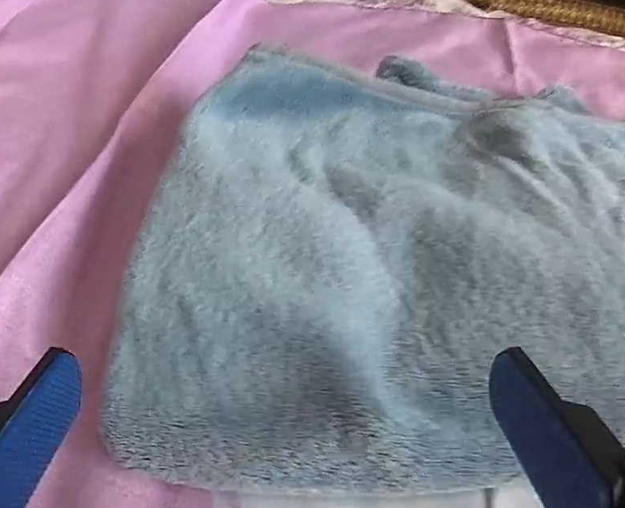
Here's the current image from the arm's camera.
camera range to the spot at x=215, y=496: 14 cm
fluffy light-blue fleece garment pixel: x=451, y=283
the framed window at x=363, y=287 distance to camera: framed window not found
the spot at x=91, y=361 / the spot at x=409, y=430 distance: 12 cm
